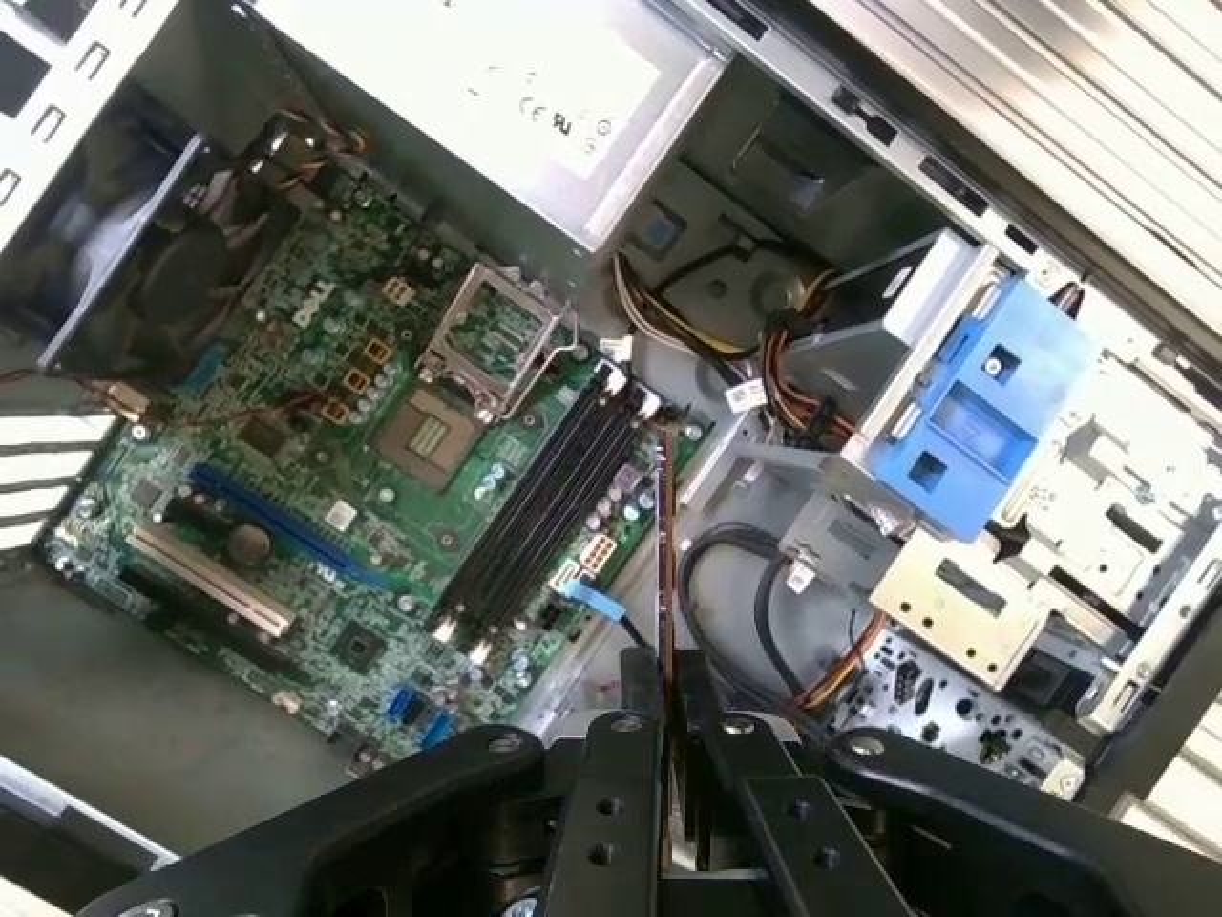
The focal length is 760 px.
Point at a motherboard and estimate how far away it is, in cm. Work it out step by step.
Pixel: (358, 511)
Endpoints: (247, 685), (520, 281)
Apparent size = sqrt((520 - 247)^2 + (685 - 281)^2) = 488 px
Actual size ≈ 24.5 cm
Depth = focal length * actual size / apparent size = 760 * 24.5 / 488 = 38.2 cm
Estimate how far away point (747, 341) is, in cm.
40.1
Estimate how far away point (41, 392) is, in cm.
28.7
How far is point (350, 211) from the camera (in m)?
0.37
